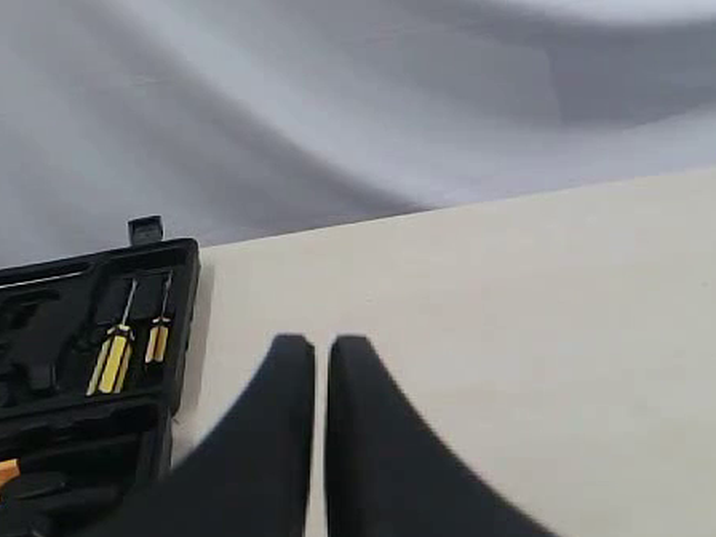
Compute the depth of the point at <686, 15> in camera coordinates. (in millimeters) Just the number.
882
What is the distance between the camera and the point at <162, 352> in millimeters? Just the number.
523
What depth does the camera see the point at <66, 240> at in millimeters? Just the number.
1060
How far away from the viewer does the point at <317, 358> sit in millimeters? Just the number.
106
Let me know the depth of the point at <213, 371>. (in millimeters) Just the number.
522
Camera distance of the point at <493, 15> in millimeters? Just the number.
895
